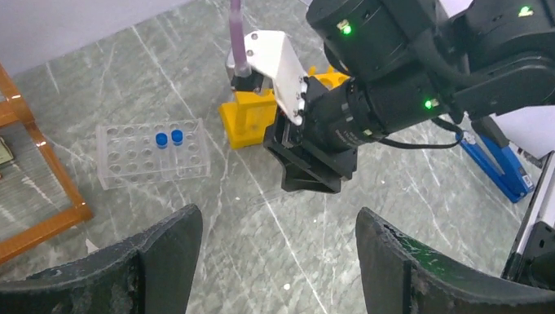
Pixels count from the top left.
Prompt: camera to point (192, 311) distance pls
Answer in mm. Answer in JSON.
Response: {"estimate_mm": 384}

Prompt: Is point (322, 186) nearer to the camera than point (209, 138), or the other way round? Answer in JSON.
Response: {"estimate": "point (322, 186)"}

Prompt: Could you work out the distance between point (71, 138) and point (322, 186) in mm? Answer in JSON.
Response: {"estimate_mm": 346}

